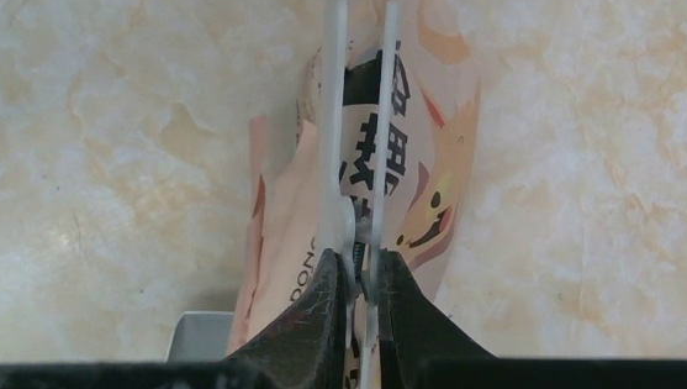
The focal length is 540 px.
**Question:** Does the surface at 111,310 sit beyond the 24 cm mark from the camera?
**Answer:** yes

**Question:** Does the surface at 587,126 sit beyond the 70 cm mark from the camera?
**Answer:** no

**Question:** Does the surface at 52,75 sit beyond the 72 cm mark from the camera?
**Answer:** no

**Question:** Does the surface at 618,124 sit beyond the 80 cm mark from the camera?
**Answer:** no

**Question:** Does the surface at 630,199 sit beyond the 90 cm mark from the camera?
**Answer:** no

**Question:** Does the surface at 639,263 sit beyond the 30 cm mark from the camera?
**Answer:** yes

